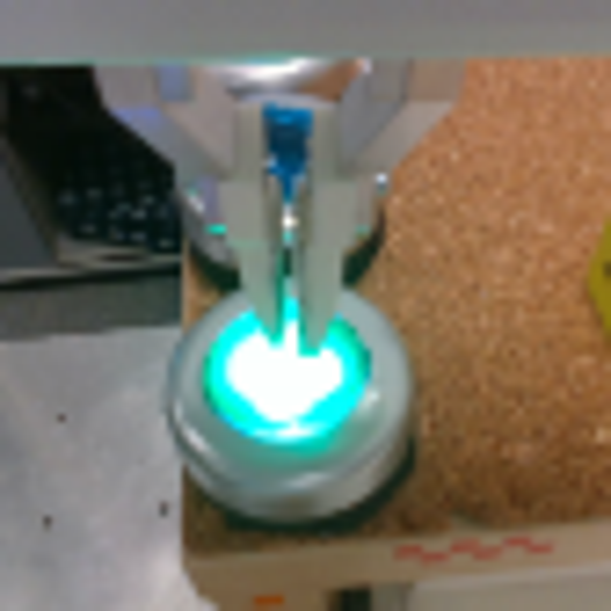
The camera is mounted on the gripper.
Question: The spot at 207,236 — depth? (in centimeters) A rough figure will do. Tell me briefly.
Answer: 24 centimeters or so.

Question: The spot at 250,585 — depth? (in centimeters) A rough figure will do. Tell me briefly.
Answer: 23 centimeters or so.

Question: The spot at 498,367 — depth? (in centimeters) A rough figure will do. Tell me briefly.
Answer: 24 centimeters or so.

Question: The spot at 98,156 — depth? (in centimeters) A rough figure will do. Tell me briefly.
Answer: 206 centimeters or so.

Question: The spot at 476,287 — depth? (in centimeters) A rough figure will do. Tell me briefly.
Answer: 26 centimeters or so.

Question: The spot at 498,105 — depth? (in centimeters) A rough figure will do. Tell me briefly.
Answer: 31 centimeters or so.

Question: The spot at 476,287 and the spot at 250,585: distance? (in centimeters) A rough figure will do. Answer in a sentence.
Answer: That's roughly 12 centimeters.

